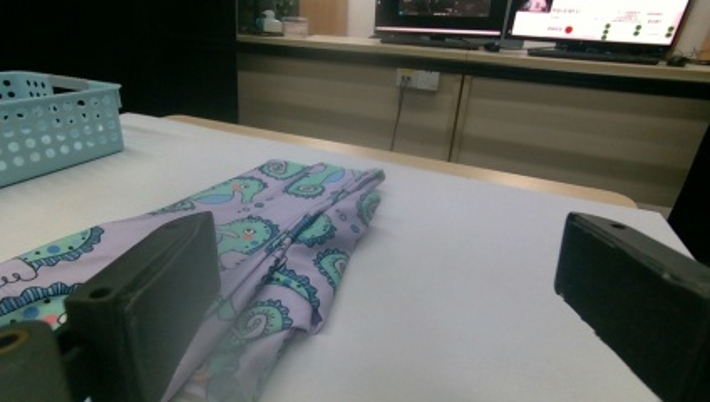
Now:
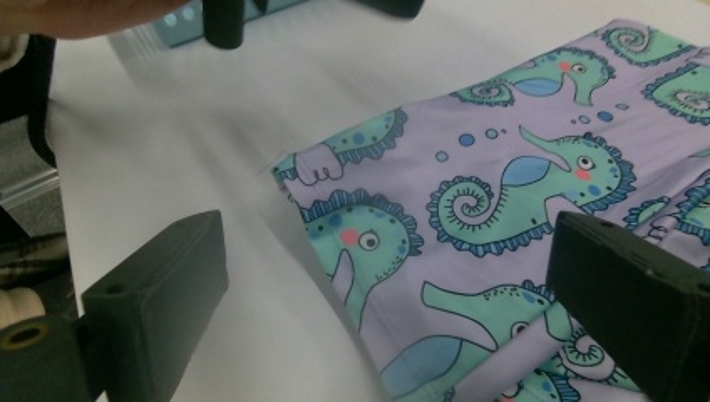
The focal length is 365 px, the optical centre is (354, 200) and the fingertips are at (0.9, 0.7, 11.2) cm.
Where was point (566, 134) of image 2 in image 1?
[235, 219]
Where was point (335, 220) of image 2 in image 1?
[31, 312]
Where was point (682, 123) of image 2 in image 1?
[302, 199]
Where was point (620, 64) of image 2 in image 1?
[270, 180]
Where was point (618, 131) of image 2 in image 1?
[268, 211]
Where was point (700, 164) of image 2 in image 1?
[305, 213]
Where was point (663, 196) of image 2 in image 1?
[286, 231]
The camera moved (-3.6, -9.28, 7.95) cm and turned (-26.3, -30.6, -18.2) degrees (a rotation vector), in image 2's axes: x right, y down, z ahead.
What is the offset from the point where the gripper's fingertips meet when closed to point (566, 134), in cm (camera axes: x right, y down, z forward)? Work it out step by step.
Same point in image 1: (235, 219)
Lens distortion: small
With the camera's turn undone = (235, 219) rotated by (26.3, 30.6, 18.2) degrees = (463, 34)
Parallax in x = 463 - 566 = -103 px
Pixels from centre = 463 - 354 = 109 px
Depth = (focal length × move right - pixels from centre × move ahead) / parallax = (365 × (-3.6) - 109 × 7.95) / (-103) = (-1314 - 866.55) / (-103) = -2180.55 / (-103) = 21.2 cm
Right of the camera = (x - centre x) × depth / focal length = (566 - 354) × 21.2 / 365 = 12.3 cm
Down from the camera = (y - centre y) × depth / focal length = (134 - 200) × 21.2 / 365 = -3.8 cm
Offset = (right, down, depth) - fingertips = (12.3, -3.8, 21.2) - (0.9, 0.7, 11.2) = (11.4, -4.5, 10.0) cm
Is that point where the fingertips would close? no
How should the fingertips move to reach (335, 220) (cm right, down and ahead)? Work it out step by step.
Same point in image 1: (31, 312)
Lens distortion: small
With the camera's turn undone = (31, 312) rotated by (26.3, 30.6, 18.2) degrees = (291, 78)
Parallax in y = 78 - 220 = -142 px
Pixels from centre = 78 - 200 = -122 px
Depth = (focal length × move down - pixels from centre × move ahead) / parallax = (365 × (-9.28) - (-122) × 7.95) / (-142) = (-3387.2 - (-969.9)) / (-142) = -2417.3 / (-142) = 17.0 cm
Right of the camera = (x - centre x) × depth / focal length = (335 - 354) × 17.0 / 365 = -0.9 cm
Down from the camera = (y - centre y) × depth / focal length = (220 - 200) × 17.0 / 365 = 0.9 cm
Offset = (right, down, depth) - fingertips = (-0.9, 0.9, 17.0) - (0.9, 0.7, 11.2) = (-1.8, 0.2, 5.8) cm
Is that point where the fingertips would close? no
